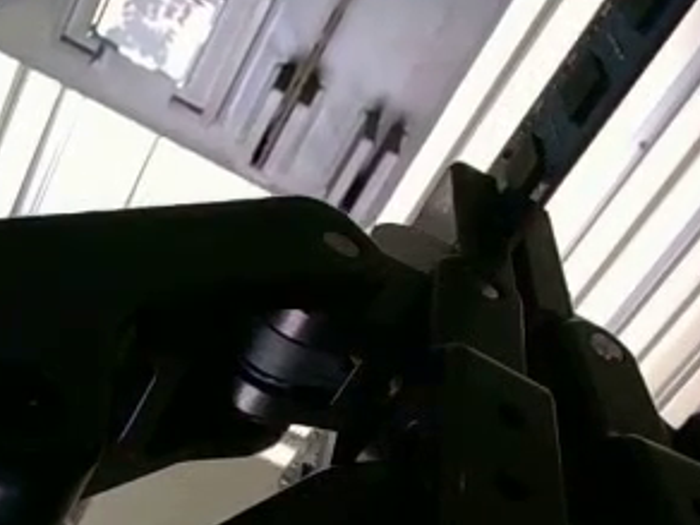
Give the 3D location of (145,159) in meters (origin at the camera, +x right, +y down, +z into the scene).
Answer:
(-0.079, -0.040, 0.381)

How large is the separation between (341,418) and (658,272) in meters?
0.297

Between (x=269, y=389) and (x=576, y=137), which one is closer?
(x=269, y=389)

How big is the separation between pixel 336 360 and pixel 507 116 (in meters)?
0.261

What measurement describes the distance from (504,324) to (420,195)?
264 mm

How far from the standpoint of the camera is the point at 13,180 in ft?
1.290

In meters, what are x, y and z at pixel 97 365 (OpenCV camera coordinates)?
(-0.021, 0.009, 0.080)

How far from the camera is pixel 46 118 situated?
14.86 inches

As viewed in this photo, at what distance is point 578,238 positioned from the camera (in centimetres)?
37.6

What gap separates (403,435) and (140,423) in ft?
0.086

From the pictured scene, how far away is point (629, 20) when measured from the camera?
0.132 meters

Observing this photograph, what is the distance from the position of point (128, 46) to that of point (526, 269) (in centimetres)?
24.0

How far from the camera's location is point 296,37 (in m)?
0.344

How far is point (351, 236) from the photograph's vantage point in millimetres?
114

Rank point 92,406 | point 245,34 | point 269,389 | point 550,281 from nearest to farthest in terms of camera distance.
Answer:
point 92,406, point 269,389, point 550,281, point 245,34

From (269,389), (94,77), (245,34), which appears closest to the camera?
(269,389)

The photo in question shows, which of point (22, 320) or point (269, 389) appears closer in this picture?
point (22, 320)

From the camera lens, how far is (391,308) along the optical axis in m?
0.113

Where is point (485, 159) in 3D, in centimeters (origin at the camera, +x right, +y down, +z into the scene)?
(5.3, -4.0, 36.2)

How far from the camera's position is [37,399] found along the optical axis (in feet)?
0.246

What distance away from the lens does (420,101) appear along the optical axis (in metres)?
0.351

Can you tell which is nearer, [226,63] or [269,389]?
[269,389]
